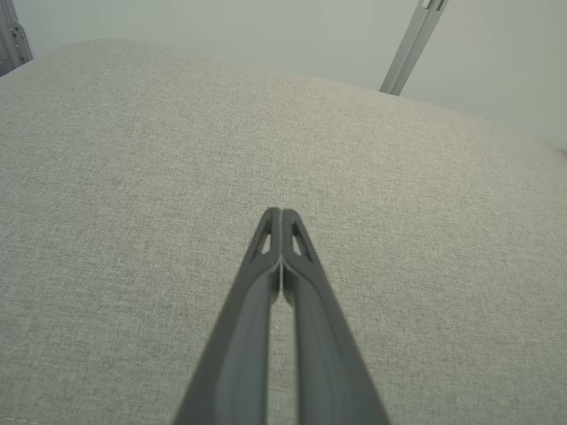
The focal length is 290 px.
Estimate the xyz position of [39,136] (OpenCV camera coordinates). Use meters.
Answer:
(-0.205, -0.064, 0.222)

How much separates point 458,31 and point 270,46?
440mm

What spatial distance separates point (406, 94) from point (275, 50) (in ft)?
1.191

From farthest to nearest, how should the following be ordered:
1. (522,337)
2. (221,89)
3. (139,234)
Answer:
(221,89) > (522,337) > (139,234)

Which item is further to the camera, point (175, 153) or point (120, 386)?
point (175, 153)

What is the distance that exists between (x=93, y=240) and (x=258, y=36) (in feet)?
2.122

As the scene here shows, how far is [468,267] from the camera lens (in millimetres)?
231

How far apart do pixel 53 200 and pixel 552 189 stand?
50.1cm

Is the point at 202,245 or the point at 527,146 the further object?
the point at 527,146

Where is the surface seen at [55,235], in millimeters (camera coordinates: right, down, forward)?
(-146, 15, 173)

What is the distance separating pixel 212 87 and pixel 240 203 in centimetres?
18.1

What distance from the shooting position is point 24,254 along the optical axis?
0.163m

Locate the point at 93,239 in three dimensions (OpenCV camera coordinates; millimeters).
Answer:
(-123, 18, 177)

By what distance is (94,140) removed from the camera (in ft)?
0.756

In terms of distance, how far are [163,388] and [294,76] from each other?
399 mm

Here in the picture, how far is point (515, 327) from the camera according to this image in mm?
210

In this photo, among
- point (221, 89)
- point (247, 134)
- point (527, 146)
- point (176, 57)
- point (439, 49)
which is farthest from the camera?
point (439, 49)

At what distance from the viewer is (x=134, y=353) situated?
0.151 metres

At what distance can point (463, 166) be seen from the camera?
0.322 metres

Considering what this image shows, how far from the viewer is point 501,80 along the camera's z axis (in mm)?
731

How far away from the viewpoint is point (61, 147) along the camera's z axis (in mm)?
218

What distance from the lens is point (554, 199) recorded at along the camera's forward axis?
325 mm

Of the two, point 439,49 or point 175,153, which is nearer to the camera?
point 175,153
